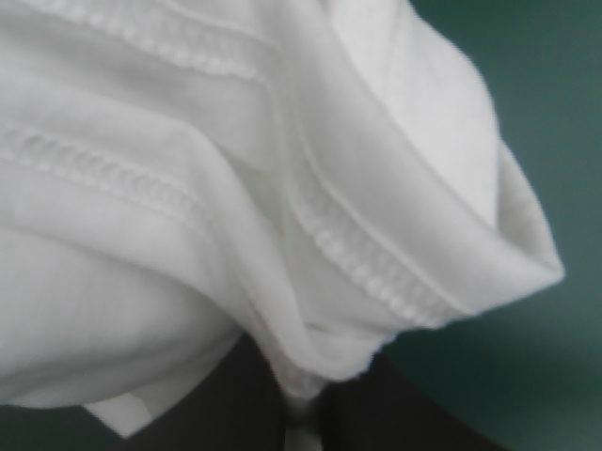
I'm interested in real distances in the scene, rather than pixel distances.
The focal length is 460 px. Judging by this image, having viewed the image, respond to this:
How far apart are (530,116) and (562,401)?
0.229ft

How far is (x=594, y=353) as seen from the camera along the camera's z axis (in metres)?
0.112

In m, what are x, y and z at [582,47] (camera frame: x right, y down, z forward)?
(0.067, -0.037, 0.112)

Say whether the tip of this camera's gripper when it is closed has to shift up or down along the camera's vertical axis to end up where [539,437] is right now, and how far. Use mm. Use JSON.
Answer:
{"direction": "down", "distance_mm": 25}

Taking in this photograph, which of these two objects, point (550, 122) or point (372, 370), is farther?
point (550, 122)

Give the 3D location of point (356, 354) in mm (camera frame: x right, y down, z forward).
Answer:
(10, 27, 82)

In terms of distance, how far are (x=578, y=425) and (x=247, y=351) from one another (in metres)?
0.085

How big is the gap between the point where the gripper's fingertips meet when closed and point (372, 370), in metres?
0.042

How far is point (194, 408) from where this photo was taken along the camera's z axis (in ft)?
0.228

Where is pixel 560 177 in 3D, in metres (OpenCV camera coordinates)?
(0.063, -0.006, 0.113)

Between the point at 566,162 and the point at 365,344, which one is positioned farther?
the point at 566,162

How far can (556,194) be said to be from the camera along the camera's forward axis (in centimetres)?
11.3

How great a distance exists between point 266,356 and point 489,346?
63 millimetres

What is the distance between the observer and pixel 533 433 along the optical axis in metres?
0.114

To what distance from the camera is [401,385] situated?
78 mm

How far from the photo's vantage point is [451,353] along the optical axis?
0.392 ft

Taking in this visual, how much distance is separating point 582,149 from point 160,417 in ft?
0.351

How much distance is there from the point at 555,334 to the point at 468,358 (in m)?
0.021

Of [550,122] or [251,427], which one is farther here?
[550,122]

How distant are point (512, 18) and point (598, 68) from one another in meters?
0.023

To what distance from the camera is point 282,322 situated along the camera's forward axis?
0.081m

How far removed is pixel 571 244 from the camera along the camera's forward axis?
0.369 feet

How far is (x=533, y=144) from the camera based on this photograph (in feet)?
0.374

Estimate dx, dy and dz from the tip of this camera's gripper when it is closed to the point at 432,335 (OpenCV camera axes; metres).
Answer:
(0.033, 0.002, -0.002)
